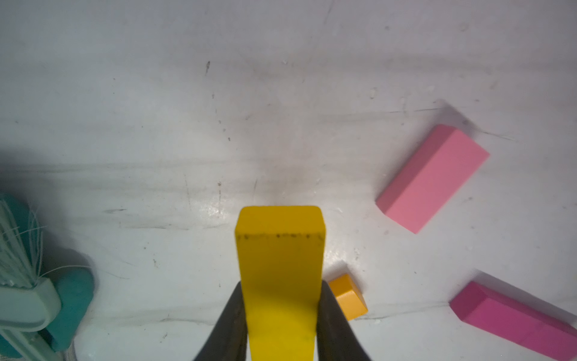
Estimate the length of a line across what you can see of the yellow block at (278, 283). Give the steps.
Actual size ≈ 3.0 cm
Edges: (241, 284), (321, 283)
Size in the image = √((321 - 241)² + (284 - 283)²) = 80 px
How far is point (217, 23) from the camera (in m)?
0.11
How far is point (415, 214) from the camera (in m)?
0.13
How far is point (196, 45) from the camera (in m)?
0.11
